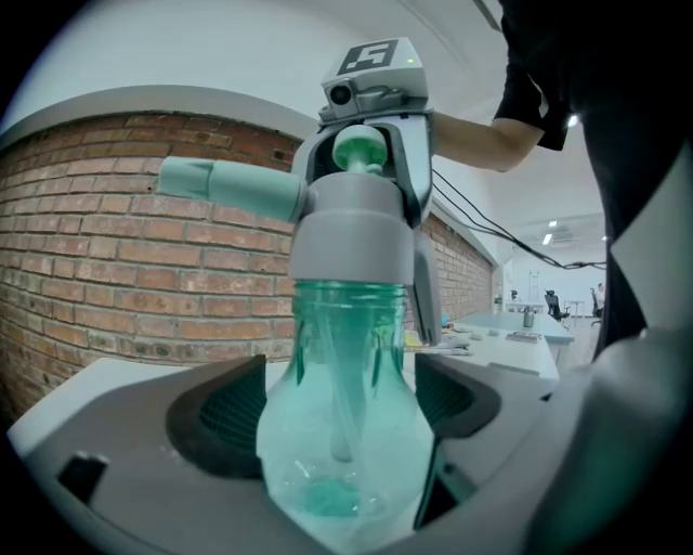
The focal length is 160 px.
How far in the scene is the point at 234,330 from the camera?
0.357 metres

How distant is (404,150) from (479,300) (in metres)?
2.171

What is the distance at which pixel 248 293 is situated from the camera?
0.383 meters

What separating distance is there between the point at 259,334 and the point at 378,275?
429 mm

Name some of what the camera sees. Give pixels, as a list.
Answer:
- spray bottle [348, 434]

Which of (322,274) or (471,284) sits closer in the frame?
(322,274)

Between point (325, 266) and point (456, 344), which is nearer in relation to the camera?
point (325, 266)

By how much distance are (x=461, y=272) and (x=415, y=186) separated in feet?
4.844

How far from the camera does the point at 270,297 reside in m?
0.413

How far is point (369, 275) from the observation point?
0.215 ft

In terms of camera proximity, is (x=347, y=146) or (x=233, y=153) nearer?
(x=347, y=146)

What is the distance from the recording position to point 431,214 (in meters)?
0.916

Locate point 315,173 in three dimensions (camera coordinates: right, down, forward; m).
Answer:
(-0.023, -0.083, 0.117)

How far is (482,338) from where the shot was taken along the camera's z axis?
581 mm

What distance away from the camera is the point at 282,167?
1.423 feet

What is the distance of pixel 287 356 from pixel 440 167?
1.193 meters

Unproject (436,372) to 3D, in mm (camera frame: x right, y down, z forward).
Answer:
(41, 42, 61)

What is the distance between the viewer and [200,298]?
1.038 ft
